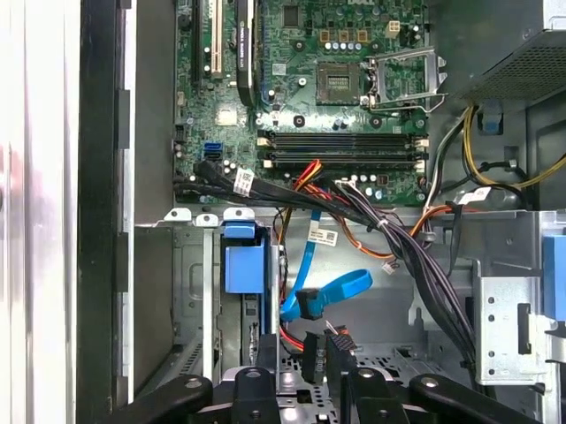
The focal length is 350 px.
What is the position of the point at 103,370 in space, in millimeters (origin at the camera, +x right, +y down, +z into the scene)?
(-90, 79, 177)

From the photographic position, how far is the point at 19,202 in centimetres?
35.3

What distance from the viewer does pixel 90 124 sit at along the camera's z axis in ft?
0.589

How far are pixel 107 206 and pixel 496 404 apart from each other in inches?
7.09

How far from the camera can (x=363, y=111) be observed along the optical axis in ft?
1.115

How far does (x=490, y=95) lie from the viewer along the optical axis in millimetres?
303

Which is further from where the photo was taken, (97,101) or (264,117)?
(264,117)

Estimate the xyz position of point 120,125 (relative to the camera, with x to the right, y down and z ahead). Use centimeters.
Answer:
(-8.5, -4.8, 18.4)

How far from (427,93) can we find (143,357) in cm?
32.2

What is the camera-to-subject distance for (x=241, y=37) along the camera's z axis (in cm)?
27.0

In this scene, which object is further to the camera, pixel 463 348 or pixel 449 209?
pixel 449 209

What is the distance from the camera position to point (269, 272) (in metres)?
0.207

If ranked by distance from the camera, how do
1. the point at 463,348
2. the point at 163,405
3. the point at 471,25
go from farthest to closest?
the point at 471,25, the point at 463,348, the point at 163,405

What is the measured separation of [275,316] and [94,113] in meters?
0.148

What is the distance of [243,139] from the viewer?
1.107 ft

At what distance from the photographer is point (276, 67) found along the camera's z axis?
0.341m

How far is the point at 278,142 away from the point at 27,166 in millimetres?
257

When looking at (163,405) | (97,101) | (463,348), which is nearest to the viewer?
(163,405)

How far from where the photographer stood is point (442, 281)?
0.816 feet

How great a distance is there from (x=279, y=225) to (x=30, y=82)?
29.6 cm

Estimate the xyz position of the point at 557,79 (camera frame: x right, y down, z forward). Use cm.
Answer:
(21.6, -10.7, 27.1)

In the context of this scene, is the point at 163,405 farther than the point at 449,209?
No

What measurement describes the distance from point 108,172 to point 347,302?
0.257 meters
